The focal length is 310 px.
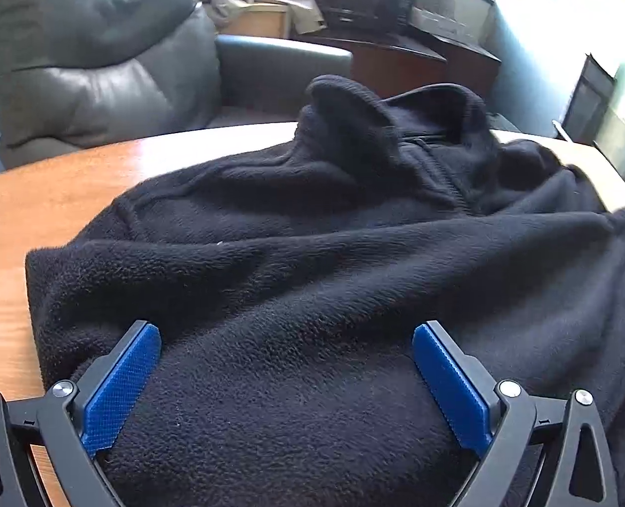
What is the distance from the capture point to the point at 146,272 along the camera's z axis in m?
0.112

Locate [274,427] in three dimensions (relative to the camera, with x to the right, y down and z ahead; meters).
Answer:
(-0.012, 0.058, 0.091)

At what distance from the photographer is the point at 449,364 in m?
0.088

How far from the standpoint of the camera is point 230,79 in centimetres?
76.5

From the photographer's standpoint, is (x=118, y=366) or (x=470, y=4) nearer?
(x=118, y=366)

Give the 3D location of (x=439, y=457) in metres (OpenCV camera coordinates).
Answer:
(0.043, 0.067, 0.079)

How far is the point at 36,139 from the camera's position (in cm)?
36.2

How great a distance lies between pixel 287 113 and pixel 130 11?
1.695 ft

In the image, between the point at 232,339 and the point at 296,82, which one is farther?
the point at 296,82

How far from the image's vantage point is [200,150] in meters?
0.217

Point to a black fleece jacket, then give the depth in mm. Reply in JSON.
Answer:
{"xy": [328, 255], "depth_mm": 133}

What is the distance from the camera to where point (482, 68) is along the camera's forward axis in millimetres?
1342

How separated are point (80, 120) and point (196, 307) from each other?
1.875 ft

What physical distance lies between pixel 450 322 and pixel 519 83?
1.968 m

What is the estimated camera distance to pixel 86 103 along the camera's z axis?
0.433 m

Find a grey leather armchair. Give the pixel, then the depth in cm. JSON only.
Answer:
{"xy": [93, 31], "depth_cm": 39.4}

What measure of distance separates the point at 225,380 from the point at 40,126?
1.960ft

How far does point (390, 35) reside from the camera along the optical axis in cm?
115.4

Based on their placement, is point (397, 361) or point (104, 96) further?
point (104, 96)
